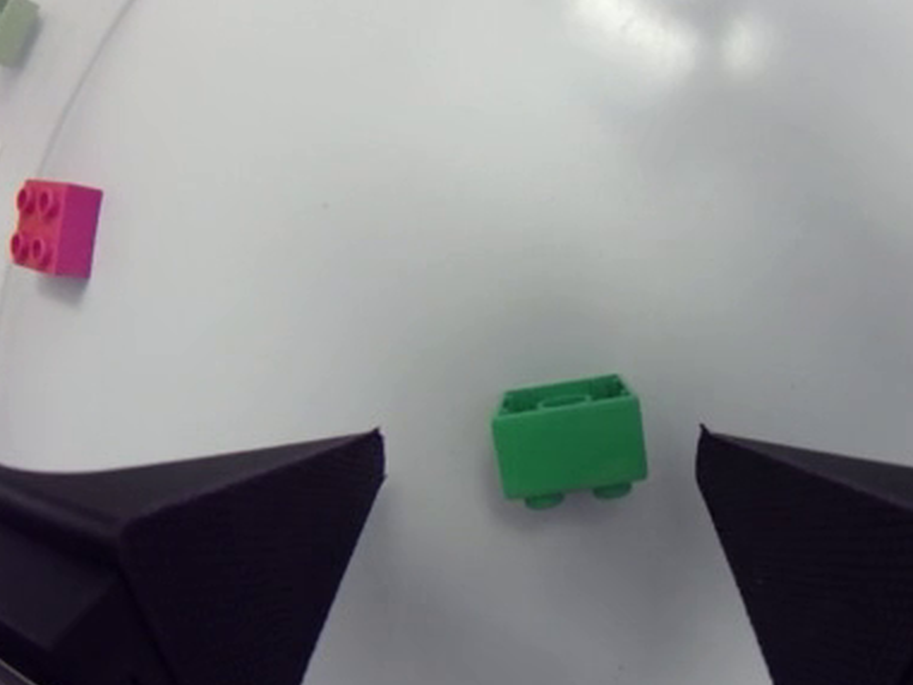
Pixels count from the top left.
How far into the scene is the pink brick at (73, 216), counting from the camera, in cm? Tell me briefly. Approximately 13.3 centimetres.
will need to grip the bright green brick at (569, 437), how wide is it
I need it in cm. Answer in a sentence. I'd say 3.4 centimetres.
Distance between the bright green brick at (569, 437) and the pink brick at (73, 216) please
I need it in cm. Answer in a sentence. I get 17.7 centimetres.
